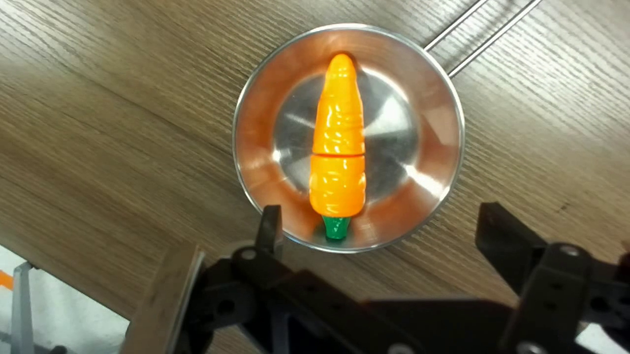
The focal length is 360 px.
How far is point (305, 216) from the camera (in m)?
0.231
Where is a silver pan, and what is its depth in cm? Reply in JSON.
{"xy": [394, 120], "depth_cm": 22.8}
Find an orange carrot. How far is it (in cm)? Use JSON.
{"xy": [338, 132], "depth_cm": 19.9}
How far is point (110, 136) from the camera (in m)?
0.248
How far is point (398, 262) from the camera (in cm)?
25.4
